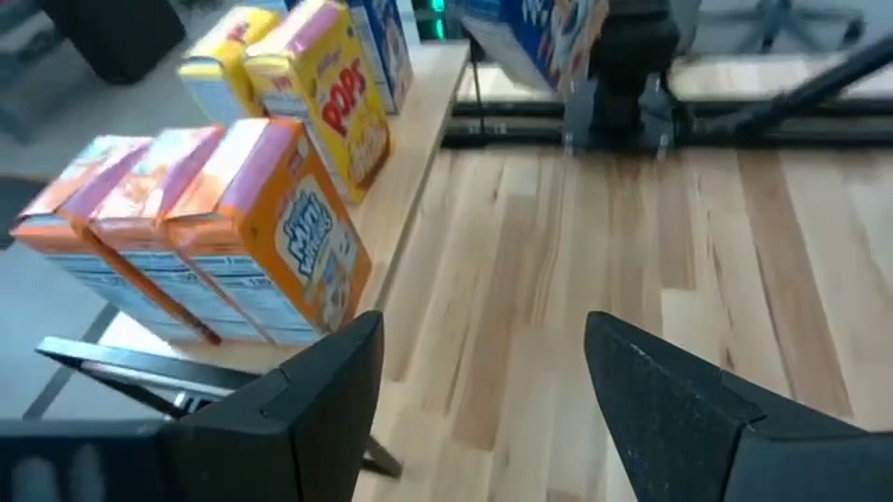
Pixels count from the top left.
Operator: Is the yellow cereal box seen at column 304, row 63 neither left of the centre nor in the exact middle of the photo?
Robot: no
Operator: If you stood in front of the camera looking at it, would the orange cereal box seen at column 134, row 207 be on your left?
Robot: no
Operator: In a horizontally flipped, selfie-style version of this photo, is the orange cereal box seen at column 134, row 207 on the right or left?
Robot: right
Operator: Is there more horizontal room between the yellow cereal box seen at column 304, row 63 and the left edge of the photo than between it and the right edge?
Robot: no
